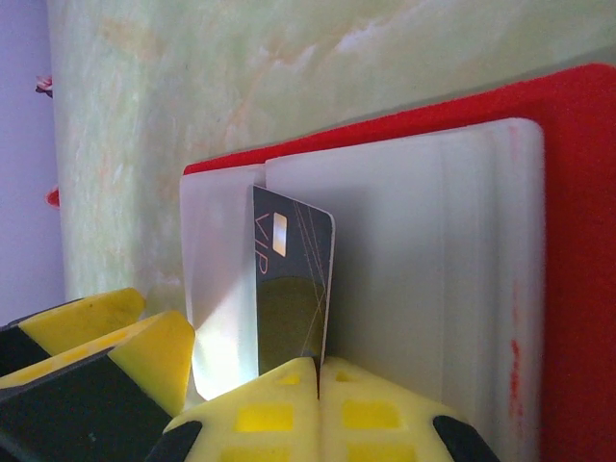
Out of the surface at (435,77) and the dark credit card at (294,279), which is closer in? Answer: the surface at (435,77)
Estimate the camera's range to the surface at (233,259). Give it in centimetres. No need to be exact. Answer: about 14 centimetres
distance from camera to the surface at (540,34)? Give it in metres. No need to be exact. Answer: about 0.07 metres
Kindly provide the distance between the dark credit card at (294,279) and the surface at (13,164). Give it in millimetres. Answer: about 630 millimetres
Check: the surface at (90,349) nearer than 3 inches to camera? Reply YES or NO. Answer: NO
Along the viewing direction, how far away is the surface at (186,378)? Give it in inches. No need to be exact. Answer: about 6 inches
